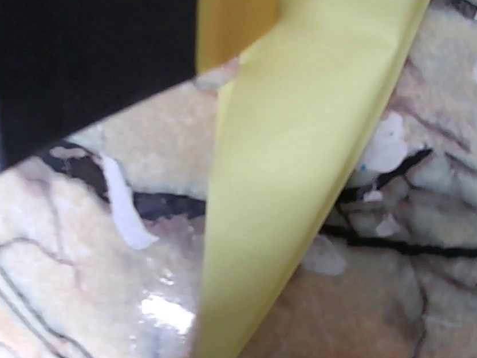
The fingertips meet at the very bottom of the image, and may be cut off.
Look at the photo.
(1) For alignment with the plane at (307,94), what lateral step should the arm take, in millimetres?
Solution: 16 right
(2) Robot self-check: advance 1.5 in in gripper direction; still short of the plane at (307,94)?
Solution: No
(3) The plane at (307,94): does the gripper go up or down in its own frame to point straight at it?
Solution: up
